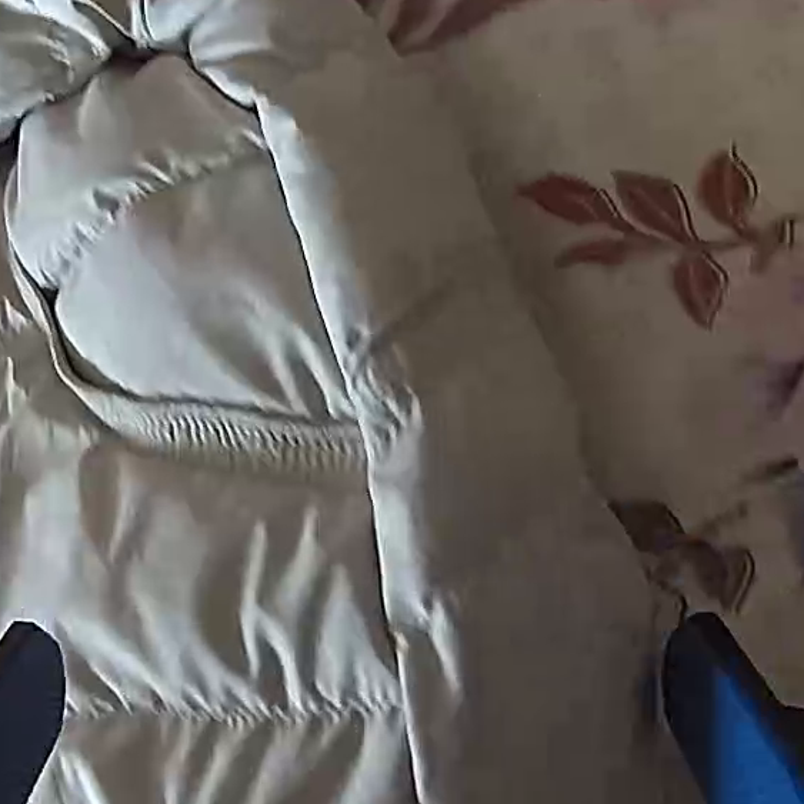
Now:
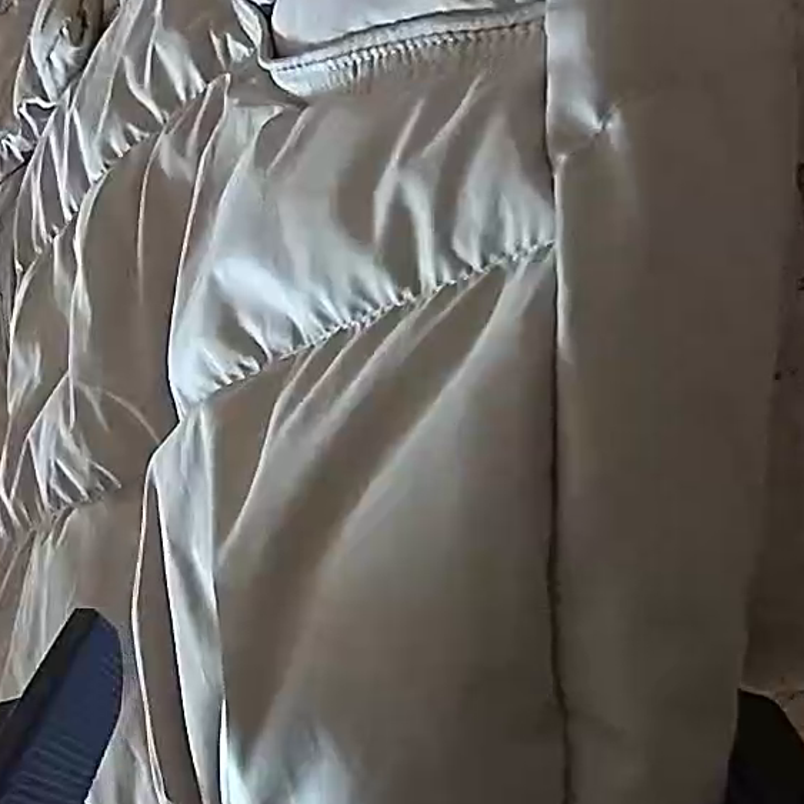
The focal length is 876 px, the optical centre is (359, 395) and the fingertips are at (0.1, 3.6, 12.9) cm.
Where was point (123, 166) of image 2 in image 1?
out of view
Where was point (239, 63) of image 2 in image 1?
[19, 334]
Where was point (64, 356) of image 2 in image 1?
out of view
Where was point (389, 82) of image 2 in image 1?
[216, 473]
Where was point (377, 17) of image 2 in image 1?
[192, 390]
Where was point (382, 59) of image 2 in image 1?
[202, 436]
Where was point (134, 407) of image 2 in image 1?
out of view
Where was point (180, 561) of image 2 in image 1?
out of view
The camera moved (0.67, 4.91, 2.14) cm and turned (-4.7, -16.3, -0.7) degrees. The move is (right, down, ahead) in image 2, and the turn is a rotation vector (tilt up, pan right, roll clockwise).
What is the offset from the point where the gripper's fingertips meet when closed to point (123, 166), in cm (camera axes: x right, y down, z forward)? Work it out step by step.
Match in image 1: out of view, so can't triangulate
Estimated depth ≈ 22.4 cm
Right of the camera ≈ -6.3 cm
Down from the camera ≈ -6.2 cm
Offset = (right, down, depth) - fingertips = (-6.3, -6.2, 22.4) - (0.1, 3.6, 12.9) = (-6.4, -9.8, 9.5) cm
Is that point where the fingertips would close? no
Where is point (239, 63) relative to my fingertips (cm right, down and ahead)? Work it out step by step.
Match in image 1: (19, 334)
Lens distortion: too large to triangulate
Estimated depth ≈ 19.7 cm
Right of the camera ≈ -2.9 cm
Down from the camera ≈ -7.9 cm
Offset = (right, down, depth) - fingertips = (-2.9, -7.9, 19.7) - (0.1, 3.6, 12.9) = (-3.0, -11.5, 6.8) cm
Is that point where the fingertips would close? no
